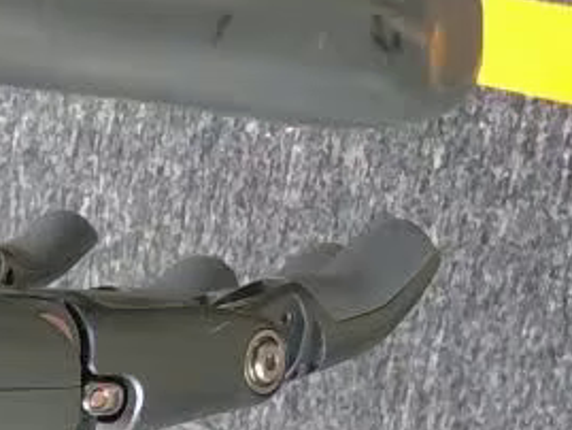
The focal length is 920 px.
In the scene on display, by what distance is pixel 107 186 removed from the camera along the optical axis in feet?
2.662

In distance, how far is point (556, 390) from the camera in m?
0.704

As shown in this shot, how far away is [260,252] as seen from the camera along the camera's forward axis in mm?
769

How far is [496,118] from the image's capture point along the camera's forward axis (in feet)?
2.246

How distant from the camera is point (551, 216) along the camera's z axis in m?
0.683

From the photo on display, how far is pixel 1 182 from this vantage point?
2.789 ft

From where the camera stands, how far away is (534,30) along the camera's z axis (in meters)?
0.665

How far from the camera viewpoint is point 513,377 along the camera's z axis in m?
0.715
